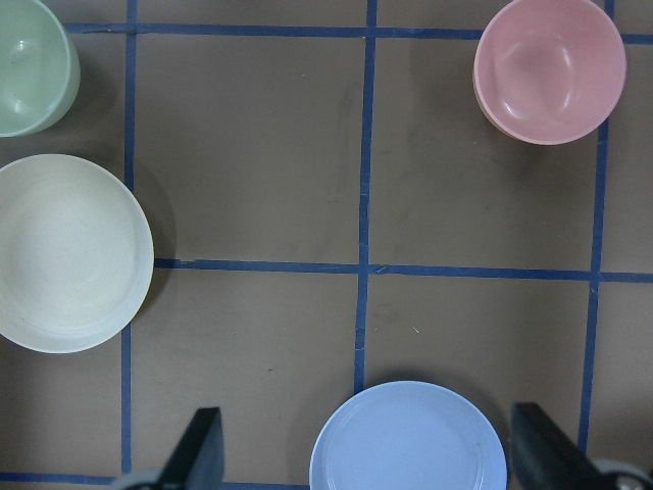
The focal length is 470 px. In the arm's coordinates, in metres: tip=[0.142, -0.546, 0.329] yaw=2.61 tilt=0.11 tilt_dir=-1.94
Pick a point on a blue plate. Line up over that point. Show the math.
Blue plate: at (407, 436)
Going straight down, the gripper lands at: (348, 300)
Offset right in the picture ~ 0.059 m
Offset up in the picture ~ -0.145 m
Picture right, in the arm's axes = (cos(yaw), sin(yaw)) = (cos(2.61), sin(2.61)) = (-0.862, 0.507)
Picture up, in the arm's axes = (-sin(yaw), cos(yaw)) = (-0.507, -0.862)
Move = offset right * picture right + offset up * picture up = 0.059 * (-0.862, 0.507) + (-0.145) * (-0.507, -0.862) = (0.023, 0.155) m
Goal = tip + move = (0.142, -0.546) + (0.023, 0.155) = (0.165, -0.391) m
Length of the move = sqrt(0.023**2 + 0.155**2) = 0.157 m
Lined up before the move (within 0.02 m)? 0.157 >= 0.02, so no
